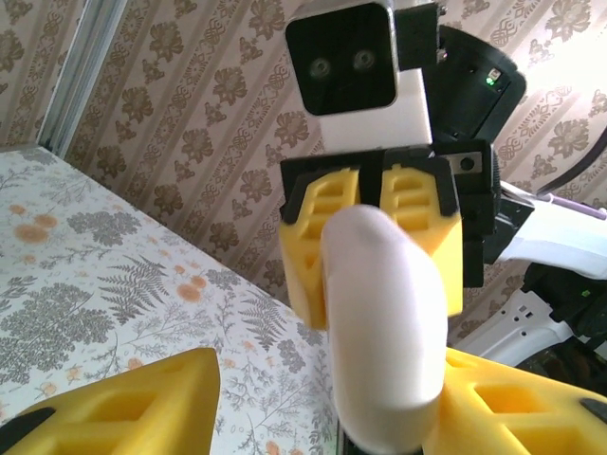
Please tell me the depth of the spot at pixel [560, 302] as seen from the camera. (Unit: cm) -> 41.2 cm
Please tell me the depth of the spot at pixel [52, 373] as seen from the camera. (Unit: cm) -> 38.7 cm
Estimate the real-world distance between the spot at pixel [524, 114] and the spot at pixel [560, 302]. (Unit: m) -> 0.387 m
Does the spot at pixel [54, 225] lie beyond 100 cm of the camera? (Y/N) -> N
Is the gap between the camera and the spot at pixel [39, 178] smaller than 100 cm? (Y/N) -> Y
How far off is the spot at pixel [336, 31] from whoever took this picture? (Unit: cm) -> 14.1 cm
